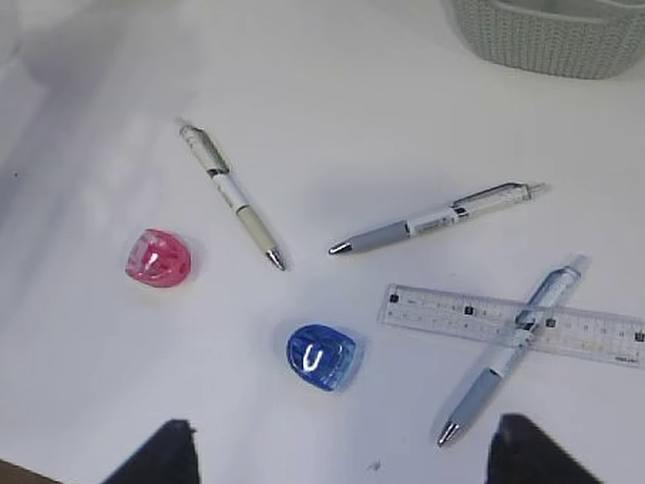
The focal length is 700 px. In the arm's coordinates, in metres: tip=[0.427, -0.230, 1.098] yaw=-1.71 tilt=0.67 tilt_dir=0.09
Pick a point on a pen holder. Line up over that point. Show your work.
Pen holder: at (590, 26)
Where the gripper would land: (418, 447)
Gap right in the image ≈ 0.110 m
Gap up in the image ≈ 0.243 m
Image right, in the arm's axes = (cos(yaw), sin(yaw)) = (cos(-1.71), sin(-1.71)) = (-0.139, -0.990)
Image up, in the arm's axes = (-sin(yaw), cos(yaw)) = (0.990, -0.139)
Move = gap right × image right + gap up × image up = 0.110 × (-0.139, -0.990) + 0.243 × (0.990, -0.139) = (0.225, -0.143) m
Target = tip + move = (0.427, -0.230) + (0.225, -0.143) = (0.652, -0.373) m
Length of the move = √(0.225² + (-0.143)²) = 0.267 m
Already lined up (within 0.02 m)? 0.267 ≥ 0.02, so no
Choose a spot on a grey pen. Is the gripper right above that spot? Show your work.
Grey pen: at (507, 195)
Where the gripper would land: (418, 447)
Gap right in the image ≈ 0.062 m
Gap up in the image ≈ 0.160 m
Image right, in the arm's axes = (cos(yaw), sin(yaw)) = (cos(-1.71), sin(-1.71)) = (-0.139, -0.990)
Image up, in the arm's axes = (-sin(yaw), cos(yaw)) = (0.990, -0.139)
Move = gap right × image right + gap up × image up = 0.062 × (-0.139, -0.990) + 0.160 × (0.990, -0.139) = (0.150, -0.084) m
Target = tip + move = (0.427, -0.230) + (0.150, -0.084) = (0.577, -0.314) m
Length of the move = √(0.150² + (-0.084)²) = 0.172 m
Lined up (within 0.02 m)? 0.172 ≥ 0.02, so no
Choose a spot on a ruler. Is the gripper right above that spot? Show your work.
Ruler: at (602, 338)
Where the gripper would land: (418, 447)
Gap right in the image ≈ 0.112 m
Gap up in the image ≈ 0.064 m
Image right, in the arm's axes = (cos(yaw), sin(yaw)) = (cos(-1.71), sin(-1.71)) = (-0.139, -0.990)
Image up, in the arm's axes = (-sin(yaw), cos(yaw)) = (0.990, -0.139)
Move = gap right × image right + gap up × image up = 0.112 × (-0.139, -0.990) + 0.064 × (0.990, -0.139) = (0.048, -0.120) m
Target = tip + move = (0.427, -0.230) + (0.048, -0.120) = (0.475, -0.350) m
Length of the move = √(0.048² + (-0.120)²) = 0.129 m
Lined up (within 0.02 m)? 0.129 ≥ 0.02, so no
